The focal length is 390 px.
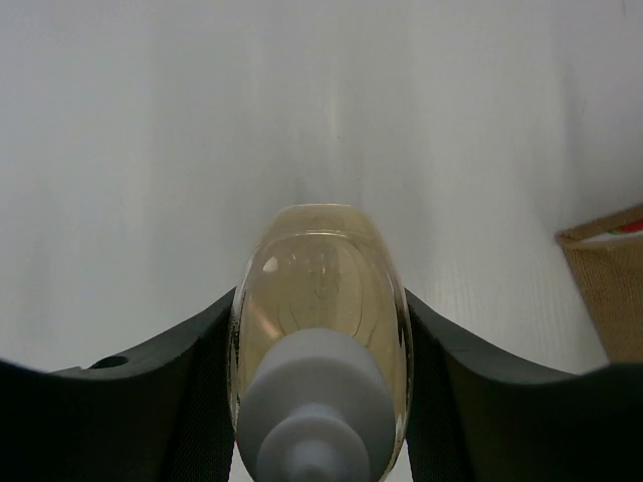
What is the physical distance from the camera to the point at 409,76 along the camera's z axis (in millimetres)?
311

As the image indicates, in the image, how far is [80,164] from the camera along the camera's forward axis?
1.044 feet

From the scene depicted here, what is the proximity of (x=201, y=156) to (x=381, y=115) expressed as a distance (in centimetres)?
14.7

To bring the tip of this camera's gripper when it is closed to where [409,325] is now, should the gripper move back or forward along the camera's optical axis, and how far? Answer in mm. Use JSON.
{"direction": "back", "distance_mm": 31}

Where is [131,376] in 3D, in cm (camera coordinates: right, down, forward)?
(-3.2, 2.1, 6.3)

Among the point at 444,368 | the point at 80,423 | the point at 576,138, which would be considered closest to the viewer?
the point at 80,423

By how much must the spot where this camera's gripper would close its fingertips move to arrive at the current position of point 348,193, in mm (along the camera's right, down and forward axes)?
(18, -56, 157)

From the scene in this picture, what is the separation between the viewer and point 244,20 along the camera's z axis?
1.052 ft

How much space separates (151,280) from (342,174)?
17.2 cm

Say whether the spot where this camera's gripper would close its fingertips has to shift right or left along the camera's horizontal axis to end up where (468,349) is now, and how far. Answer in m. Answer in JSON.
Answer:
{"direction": "right", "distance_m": 0.032}

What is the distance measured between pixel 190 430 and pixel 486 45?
341 millimetres

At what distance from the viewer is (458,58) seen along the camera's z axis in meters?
0.311

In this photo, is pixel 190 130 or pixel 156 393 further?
pixel 190 130

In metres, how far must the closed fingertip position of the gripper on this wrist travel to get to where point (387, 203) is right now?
0.169

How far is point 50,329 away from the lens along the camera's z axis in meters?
0.310

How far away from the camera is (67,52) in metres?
0.326

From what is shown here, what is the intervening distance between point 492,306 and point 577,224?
9.1 cm

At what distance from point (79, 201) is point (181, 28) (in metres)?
0.165

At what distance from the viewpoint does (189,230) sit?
31.0cm

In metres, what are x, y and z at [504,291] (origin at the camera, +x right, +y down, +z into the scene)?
(0.135, 0.036, 0.296)

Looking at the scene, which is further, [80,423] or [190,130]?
[190,130]

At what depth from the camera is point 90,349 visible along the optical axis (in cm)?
30.7

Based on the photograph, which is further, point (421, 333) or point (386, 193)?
point (386, 193)

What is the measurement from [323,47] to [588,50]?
210 millimetres

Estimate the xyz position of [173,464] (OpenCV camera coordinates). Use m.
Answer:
(-0.030, 0.043, 0.075)

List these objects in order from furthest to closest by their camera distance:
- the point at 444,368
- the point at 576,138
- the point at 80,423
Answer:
the point at 576,138 > the point at 444,368 > the point at 80,423

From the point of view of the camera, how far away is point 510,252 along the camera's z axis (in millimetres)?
298
